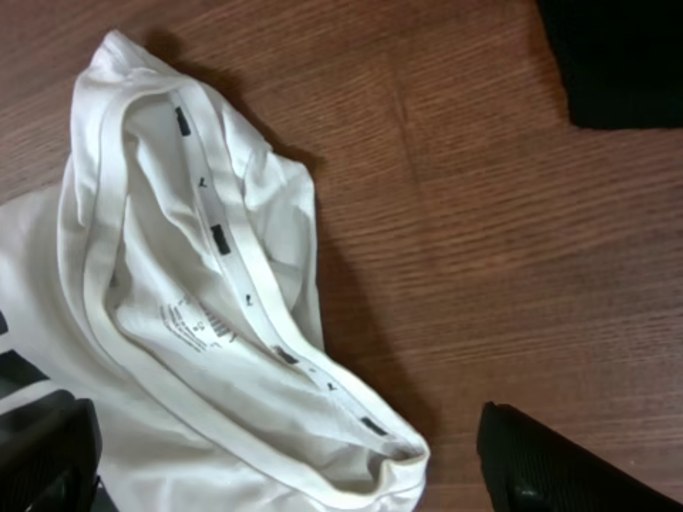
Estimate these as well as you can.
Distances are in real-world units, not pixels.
[request] How far is the spot at (12, 164) to the spot at (446, 77)?
[reply] Approximately 0.230 metres
[request] Along the viewing direction, how far away is the spot at (549, 57)?
[reply] Approximately 0.185 metres
[request] Quick one: depth of the spot at (322, 120)?
[reply] Approximately 0.204 metres
[request] How far is the spot at (446, 77) from where the picture was taken?
[reply] Approximately 0.192 metres
